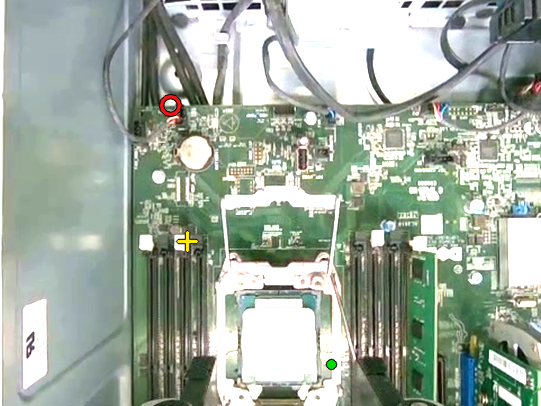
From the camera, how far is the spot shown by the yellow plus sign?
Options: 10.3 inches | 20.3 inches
10.3 inches
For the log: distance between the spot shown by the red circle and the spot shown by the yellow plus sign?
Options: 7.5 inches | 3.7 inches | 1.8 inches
3.7 inches
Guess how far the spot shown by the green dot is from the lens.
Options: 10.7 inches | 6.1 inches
10.7 inches
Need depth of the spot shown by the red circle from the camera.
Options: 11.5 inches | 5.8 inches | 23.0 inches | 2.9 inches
11.5 inches
